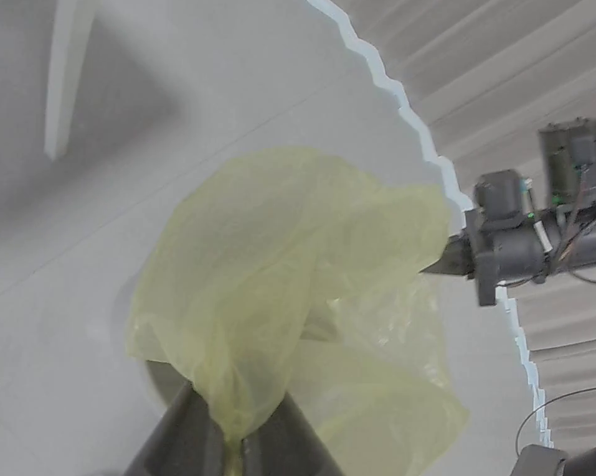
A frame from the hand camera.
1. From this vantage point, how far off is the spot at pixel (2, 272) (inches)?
I'd estimate 12.5 in.
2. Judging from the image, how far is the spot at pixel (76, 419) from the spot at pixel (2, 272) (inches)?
My estimate is 8.9 in.
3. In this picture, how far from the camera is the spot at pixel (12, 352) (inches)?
Approximately 12.1 in.
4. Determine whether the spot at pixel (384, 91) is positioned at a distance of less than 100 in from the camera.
Yep
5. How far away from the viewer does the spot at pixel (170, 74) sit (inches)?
It's about 22.2 in away.
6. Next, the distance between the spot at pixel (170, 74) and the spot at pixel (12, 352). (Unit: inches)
Straight line: 22.4 in.
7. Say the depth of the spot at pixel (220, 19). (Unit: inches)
The camera is 27.9 in from the spot at pixel (220, 19).
